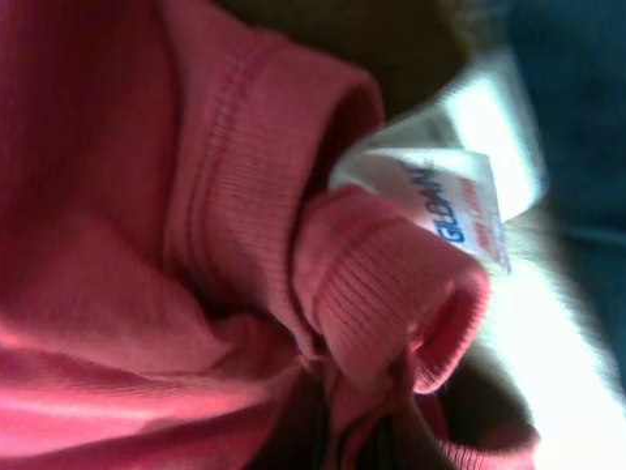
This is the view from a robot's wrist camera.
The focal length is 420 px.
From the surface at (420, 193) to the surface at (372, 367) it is 3.8 centimetres.
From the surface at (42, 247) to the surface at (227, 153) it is 5.0 centimetres.
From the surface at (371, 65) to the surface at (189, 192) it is 4.7 centimetres.
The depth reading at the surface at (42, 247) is 10.1 centimetres.
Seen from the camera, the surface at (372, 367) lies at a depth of 8.0 centimetres.
